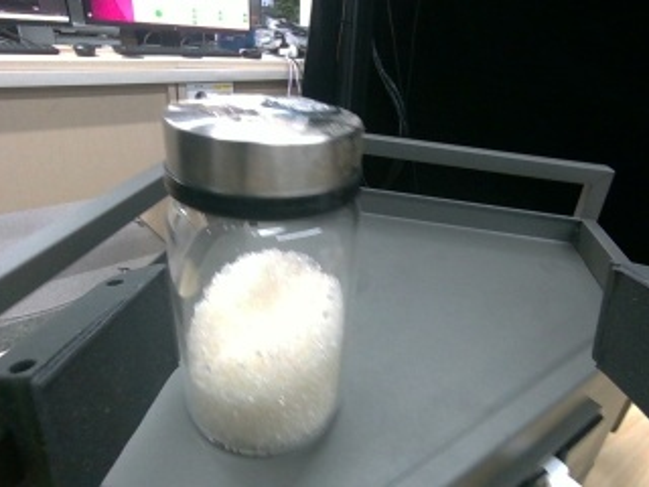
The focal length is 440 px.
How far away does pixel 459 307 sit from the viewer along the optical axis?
229 mm

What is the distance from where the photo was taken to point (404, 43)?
1186 mm

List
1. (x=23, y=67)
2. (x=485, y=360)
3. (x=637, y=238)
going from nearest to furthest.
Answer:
(x=485, y=360) < (x=637, y=238) < (x=23, y=67)

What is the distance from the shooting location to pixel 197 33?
1694mm

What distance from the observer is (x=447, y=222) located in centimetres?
31.5

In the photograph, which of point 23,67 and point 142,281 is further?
point 23,67

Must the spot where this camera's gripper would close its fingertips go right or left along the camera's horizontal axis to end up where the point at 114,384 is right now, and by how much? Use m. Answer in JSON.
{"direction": "left", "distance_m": 0.049}

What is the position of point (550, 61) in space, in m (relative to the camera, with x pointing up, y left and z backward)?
(0.409, -0.510, -0.959)

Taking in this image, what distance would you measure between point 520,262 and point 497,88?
3.046 ft

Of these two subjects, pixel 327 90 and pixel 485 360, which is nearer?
pixel 485 360

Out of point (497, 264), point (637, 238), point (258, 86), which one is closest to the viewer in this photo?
point (497, 264)

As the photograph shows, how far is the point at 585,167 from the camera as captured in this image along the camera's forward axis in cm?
28.1

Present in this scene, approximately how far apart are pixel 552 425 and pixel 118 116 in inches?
58.35

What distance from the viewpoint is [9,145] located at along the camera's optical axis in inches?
49.20

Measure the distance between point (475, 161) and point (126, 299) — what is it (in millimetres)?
276

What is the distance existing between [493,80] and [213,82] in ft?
2.972

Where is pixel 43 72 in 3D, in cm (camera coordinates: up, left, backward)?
(45.8, 74.7, -121.0)

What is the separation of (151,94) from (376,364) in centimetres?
144.6

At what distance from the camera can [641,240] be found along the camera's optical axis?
0.914 m

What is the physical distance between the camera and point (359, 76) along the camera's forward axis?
120.4 cm

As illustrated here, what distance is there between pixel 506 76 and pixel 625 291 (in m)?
1.104

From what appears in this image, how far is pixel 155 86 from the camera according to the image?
4.626ft

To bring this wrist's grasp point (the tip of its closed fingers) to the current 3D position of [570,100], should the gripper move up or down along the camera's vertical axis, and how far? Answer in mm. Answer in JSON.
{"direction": "up", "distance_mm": 328}

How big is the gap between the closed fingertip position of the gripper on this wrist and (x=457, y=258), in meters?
0.177

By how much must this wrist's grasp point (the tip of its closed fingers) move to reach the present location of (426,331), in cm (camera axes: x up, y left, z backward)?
(-3.5, -3.4, -10.0)

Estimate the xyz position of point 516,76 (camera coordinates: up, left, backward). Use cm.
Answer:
(39.8, -45.6, -101.9)

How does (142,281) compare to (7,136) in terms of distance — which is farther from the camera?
(7,136)
